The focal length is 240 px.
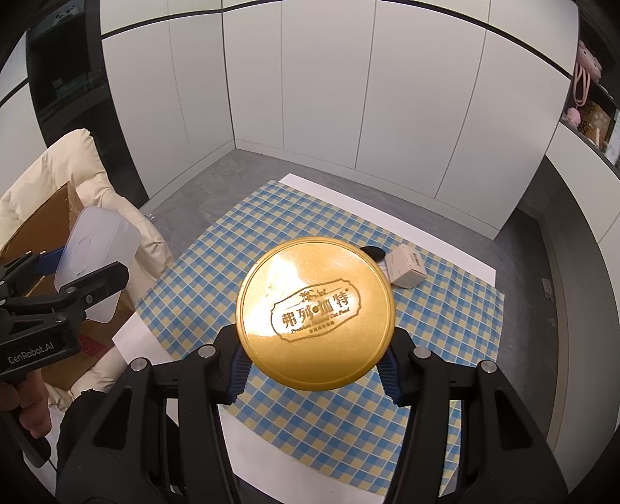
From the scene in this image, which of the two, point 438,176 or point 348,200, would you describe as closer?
point 348,200

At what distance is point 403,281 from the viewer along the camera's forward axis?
13.99 inches

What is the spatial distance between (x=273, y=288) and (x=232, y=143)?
1.723 meters

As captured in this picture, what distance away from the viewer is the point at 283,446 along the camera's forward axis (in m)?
0.221

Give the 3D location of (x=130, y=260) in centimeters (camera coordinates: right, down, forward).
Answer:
(-12.4, 1.1, 12.9)

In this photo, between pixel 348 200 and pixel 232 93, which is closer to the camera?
pixel 348 200

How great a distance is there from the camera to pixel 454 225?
45.05 inches

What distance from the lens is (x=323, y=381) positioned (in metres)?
0.070

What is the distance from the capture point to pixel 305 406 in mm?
259

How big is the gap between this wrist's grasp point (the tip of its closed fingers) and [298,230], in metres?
0.334

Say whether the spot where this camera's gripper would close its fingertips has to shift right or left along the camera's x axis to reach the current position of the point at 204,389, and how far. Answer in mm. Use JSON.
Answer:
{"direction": "left", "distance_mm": 33}

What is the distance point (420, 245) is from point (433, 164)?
0.794 metres

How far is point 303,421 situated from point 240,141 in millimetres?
1672

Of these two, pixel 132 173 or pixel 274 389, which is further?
pixel 132 173

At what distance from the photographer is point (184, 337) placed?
30.9cm

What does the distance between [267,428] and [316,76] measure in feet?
4.269

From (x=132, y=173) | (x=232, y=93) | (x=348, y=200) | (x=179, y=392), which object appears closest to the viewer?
(x=179, y=392)

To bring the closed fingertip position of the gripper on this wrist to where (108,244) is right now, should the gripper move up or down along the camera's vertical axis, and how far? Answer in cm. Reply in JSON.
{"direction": "up", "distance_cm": 3.7}

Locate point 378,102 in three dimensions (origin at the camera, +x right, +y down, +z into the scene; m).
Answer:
(0.311, -0.660, 0.937)

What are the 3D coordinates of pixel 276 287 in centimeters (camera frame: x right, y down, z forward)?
(-1.2, 1.5, 8.4)

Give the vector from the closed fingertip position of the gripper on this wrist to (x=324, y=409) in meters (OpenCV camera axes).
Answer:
(0.017, 0.178, 0.128)

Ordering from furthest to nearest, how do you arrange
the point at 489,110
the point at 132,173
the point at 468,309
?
1. the point at 132,173
2. the point at 489,110
3. the point at 468,309

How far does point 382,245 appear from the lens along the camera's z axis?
1.440ft

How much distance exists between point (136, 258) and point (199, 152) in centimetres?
112.7

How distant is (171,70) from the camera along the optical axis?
817 mm

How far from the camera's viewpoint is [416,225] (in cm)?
113.0

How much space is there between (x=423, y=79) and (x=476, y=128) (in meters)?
0.315
